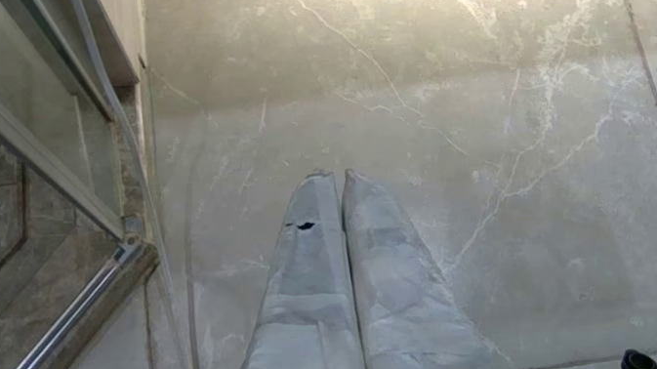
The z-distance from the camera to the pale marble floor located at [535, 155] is 69 cm.
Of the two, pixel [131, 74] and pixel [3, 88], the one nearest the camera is pixel [3, 88].
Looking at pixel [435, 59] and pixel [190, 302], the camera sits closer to pixel [190, 302].
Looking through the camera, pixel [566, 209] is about 68 cm away.
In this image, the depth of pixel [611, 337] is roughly 64 cm.
